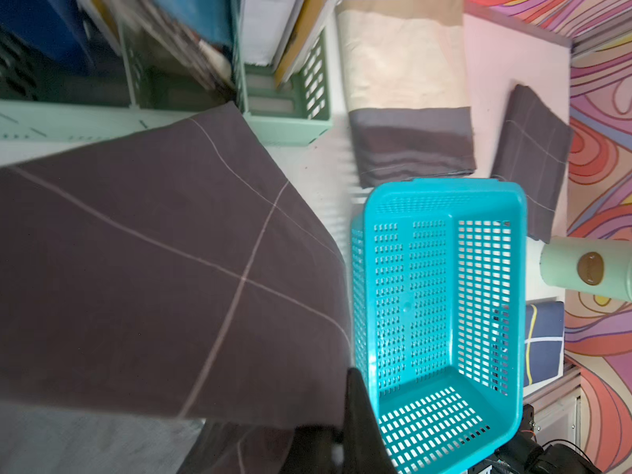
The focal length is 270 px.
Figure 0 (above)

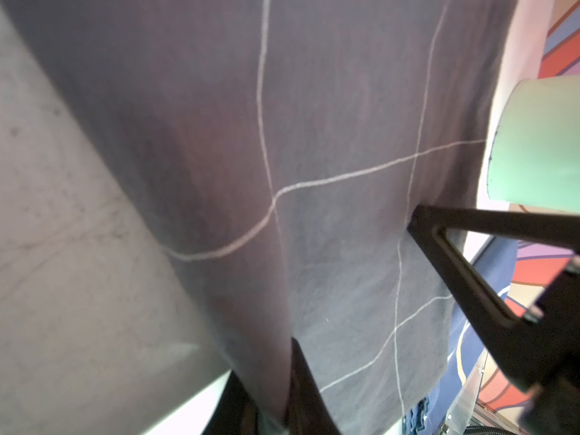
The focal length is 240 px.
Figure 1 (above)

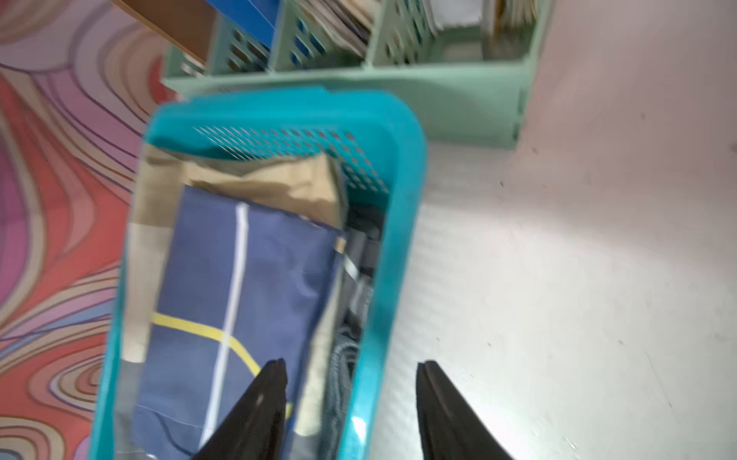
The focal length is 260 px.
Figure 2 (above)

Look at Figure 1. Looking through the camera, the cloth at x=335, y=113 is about 0.078 meters away.
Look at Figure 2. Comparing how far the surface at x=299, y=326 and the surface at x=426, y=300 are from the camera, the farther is the surface at x=426, y=300.
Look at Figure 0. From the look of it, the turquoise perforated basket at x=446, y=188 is 0.303 meters from the camera.
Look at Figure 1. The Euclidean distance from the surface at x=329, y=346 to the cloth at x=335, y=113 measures 0.095 meters.
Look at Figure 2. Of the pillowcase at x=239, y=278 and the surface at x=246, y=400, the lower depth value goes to the surface at x=246, y=400.
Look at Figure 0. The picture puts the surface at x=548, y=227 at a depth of 0.507 meters.
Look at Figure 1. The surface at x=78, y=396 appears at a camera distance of 0.061 meters.
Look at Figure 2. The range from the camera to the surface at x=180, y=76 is 0.279 meters.
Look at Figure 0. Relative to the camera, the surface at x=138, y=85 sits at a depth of 0.221 meters.
